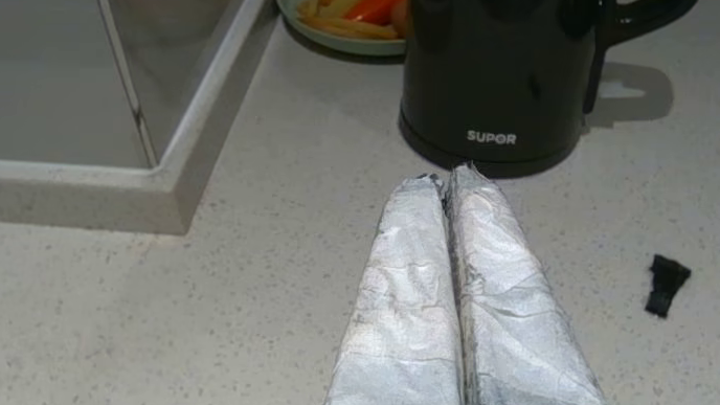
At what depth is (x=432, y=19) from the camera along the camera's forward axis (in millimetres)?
444

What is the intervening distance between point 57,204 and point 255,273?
141 mm

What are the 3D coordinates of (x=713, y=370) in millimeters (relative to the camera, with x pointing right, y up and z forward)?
(201, -96, 375)

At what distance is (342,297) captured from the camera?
41.5 cm

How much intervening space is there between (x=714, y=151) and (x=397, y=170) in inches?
9.69

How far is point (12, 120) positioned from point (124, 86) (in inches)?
3.30

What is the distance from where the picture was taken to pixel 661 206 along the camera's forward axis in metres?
0.472

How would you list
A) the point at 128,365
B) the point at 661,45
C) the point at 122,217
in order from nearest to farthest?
the point at 128,365 < the point at 122,217 < the point at 661,45

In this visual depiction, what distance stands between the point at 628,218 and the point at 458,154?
126 mm

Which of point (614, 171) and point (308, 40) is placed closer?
point (614, 171)

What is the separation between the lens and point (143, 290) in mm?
422

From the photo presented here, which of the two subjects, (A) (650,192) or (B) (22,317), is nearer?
(B) (22,317)

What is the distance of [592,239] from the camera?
1.481 feet

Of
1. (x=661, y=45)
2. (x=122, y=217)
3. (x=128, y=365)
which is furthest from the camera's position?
(x=661, y=45)

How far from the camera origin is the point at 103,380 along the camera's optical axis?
376mm

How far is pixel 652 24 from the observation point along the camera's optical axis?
1.487 ft

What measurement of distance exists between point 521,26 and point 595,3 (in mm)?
51

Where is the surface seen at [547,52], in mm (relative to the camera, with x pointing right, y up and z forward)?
(119, 95, 433)

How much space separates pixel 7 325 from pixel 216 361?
0.430 ft

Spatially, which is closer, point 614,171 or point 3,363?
point 3,363

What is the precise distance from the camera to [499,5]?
413mm

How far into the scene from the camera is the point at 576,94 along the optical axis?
0.466 metres

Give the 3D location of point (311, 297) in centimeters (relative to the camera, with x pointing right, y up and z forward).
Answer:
(-3.0, -5.9, 41.5)
